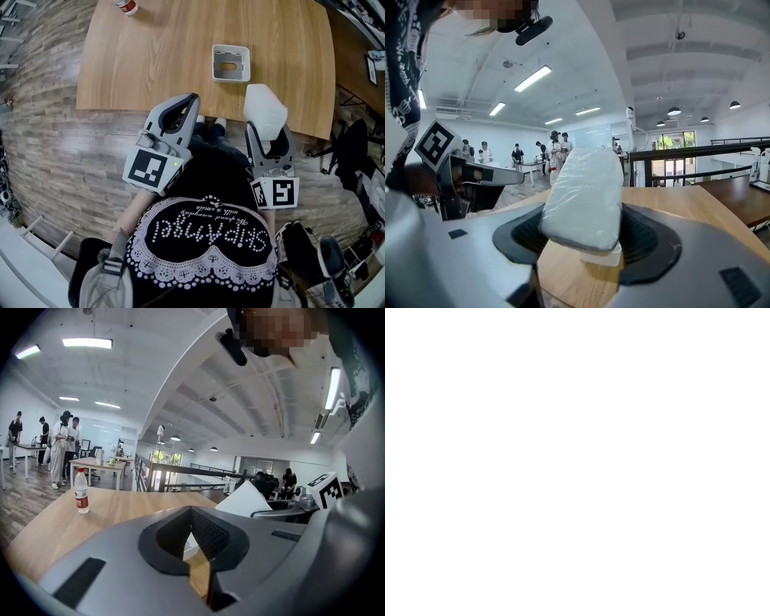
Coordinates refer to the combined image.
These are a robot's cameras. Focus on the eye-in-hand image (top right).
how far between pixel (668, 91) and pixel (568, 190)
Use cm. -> about 558.1 cm
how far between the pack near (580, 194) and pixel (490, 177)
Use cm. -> about 14.7 cm
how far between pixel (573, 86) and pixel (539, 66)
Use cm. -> about 155.0 cm
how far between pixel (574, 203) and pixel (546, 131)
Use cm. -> about 662.2 cm
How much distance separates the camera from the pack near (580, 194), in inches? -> about 3.6 in
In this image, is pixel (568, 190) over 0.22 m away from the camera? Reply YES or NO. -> NO
